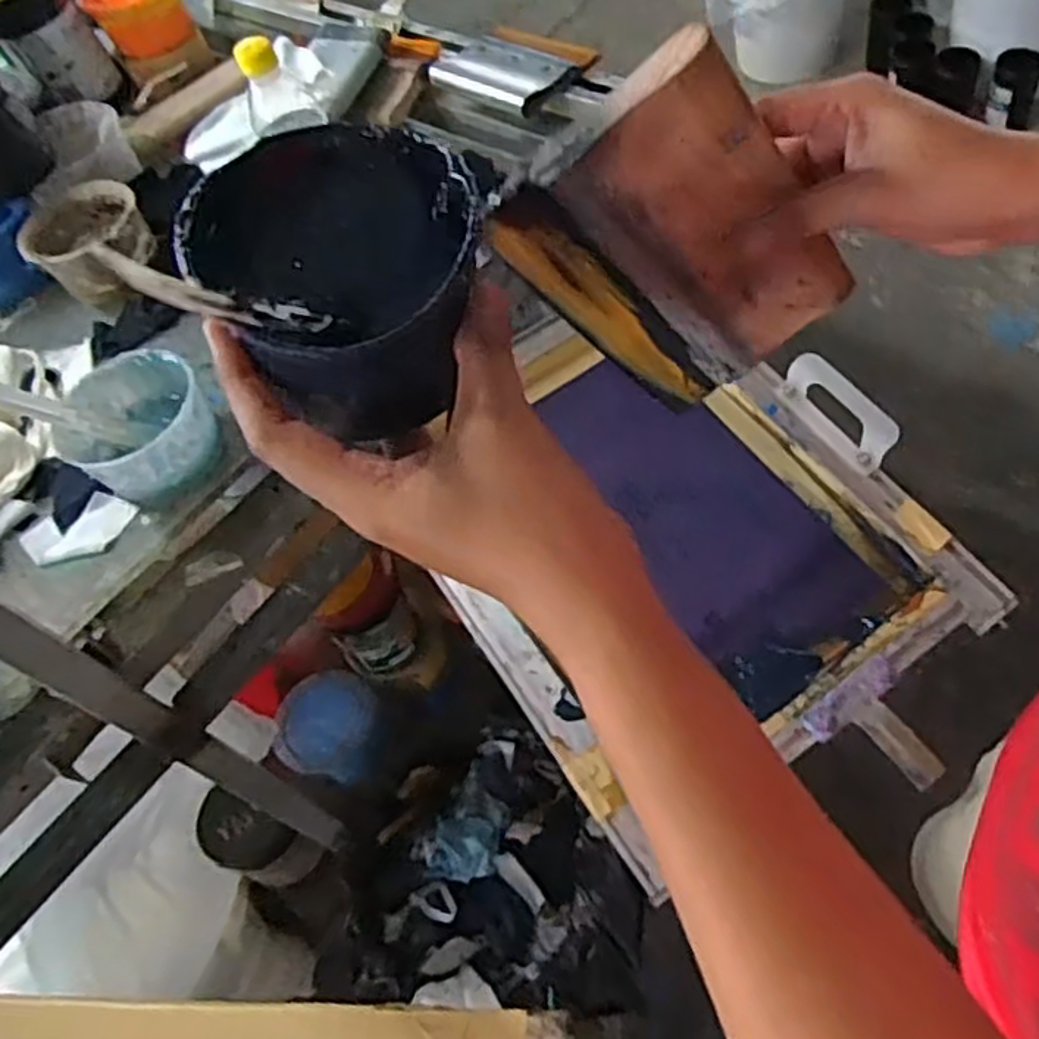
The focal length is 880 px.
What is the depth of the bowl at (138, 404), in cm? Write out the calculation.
Edges: (66, 463), (187, 360)
Real span ≈ 13.1 cm
Span in pixels = √((187 - 66)² + (463 - 360)²) = 159 px
Depth = focal length · real span / span in pixels = 880 · 13.1 / 159 = 72.5 cm
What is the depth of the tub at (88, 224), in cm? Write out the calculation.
Edges: (26, 221), (133, 292)
Real span ≈ 13.0 cm
Span in pixels = √((133 - 26)² + (292 - 221)²) = 128 px
Depth = focal length · real span / span in pixels = 880 · 13.0 / 128 = 89.4 cm
